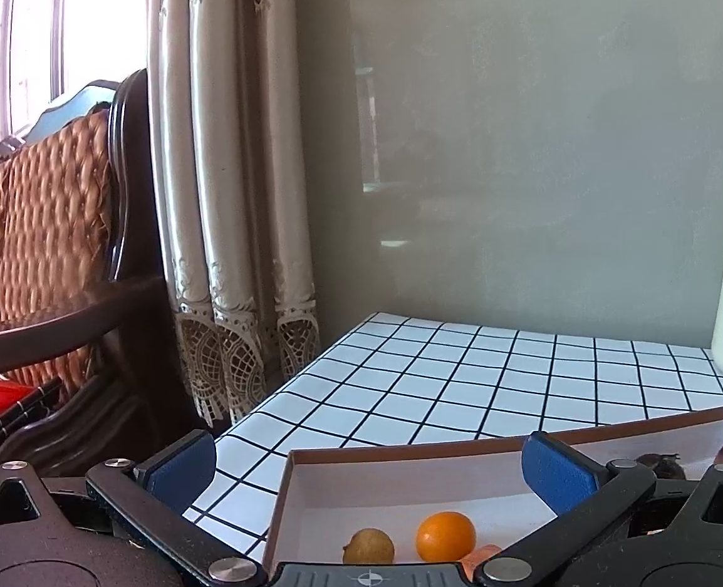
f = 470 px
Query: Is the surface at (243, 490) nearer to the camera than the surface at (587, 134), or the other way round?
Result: The surface at (243, 490).
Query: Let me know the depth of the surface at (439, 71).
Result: 542 mm.
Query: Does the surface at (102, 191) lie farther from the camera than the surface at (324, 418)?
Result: Yes.
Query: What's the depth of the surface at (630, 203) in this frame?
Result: 481 mm.
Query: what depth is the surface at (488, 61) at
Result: 512 mm.
